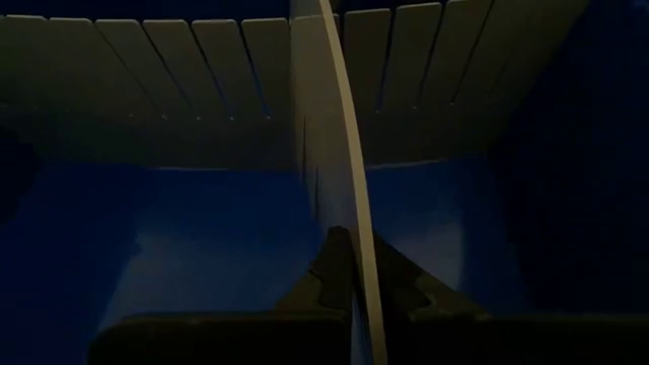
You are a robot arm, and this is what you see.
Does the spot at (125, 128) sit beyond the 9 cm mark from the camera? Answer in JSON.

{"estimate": true}

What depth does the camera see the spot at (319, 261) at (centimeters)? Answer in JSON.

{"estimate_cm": 7.9}

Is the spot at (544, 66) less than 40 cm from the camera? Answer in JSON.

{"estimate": true}

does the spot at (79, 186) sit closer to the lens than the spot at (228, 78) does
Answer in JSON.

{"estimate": false}

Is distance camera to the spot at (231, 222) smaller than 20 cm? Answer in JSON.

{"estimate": false}

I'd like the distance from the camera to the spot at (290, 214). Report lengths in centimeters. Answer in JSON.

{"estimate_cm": 23.8}

